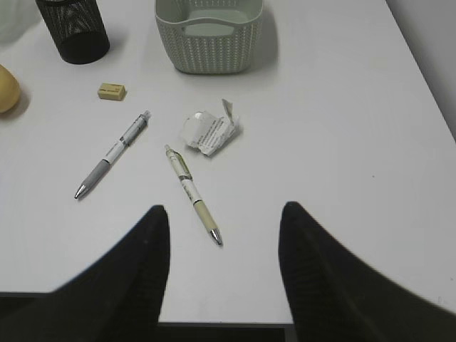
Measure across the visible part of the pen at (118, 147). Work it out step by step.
Real size ≈ 14.4 cm
Edge pixels: (76, 198), (149, 113)
Size in the image = √((149 - 76)² + (198 - 113)²) = 112 px
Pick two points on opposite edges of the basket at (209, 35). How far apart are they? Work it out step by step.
Real size ≈ 13.3 cm
Edge pixels: (161, 37), (258, 37)
Size in the image = 258 - 161 = 97 px
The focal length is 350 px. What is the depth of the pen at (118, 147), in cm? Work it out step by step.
Distance = focal length × real size / size in the image = 350 × 14.4 / 112 = 45.0 cm
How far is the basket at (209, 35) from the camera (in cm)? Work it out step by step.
Distance = focal length × real size / size in the image = 350 × 13.3 / 97 = 48.0 cm
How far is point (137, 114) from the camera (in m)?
0.474
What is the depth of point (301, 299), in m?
0.096
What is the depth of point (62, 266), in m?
0.347
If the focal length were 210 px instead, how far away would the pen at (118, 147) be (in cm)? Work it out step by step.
Distance = focal length × real size / size in the image = 210 × 14.4 / 112 = 27.0 cm
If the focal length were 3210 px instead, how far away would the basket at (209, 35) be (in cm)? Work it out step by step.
Distance = focal length × real size / size in the image = 3210 × 13.3 / 97 = 440.1 cm
